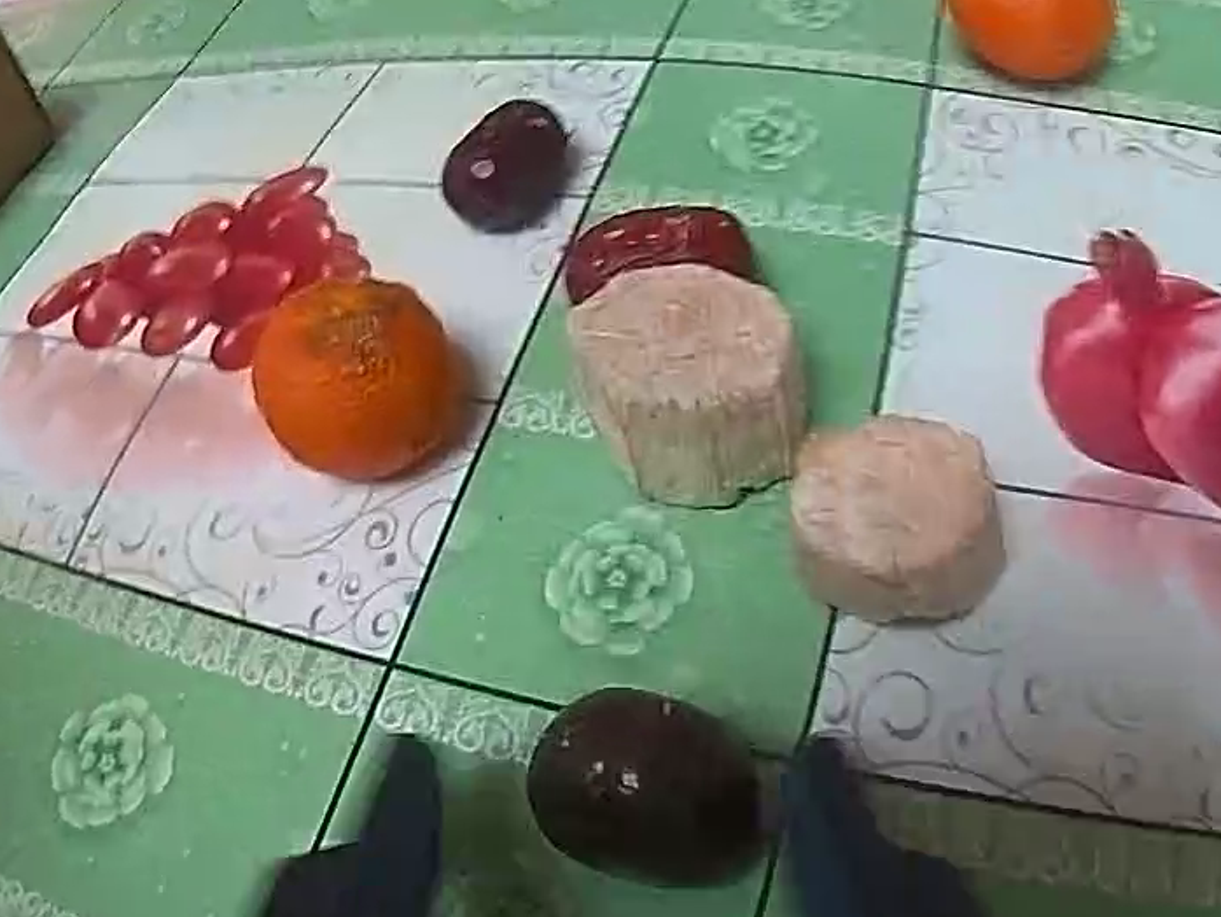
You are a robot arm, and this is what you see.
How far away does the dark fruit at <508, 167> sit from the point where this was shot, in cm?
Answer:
Its depth is about 18.5 cm.
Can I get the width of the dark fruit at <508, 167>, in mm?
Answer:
Best guess: 25 mm.
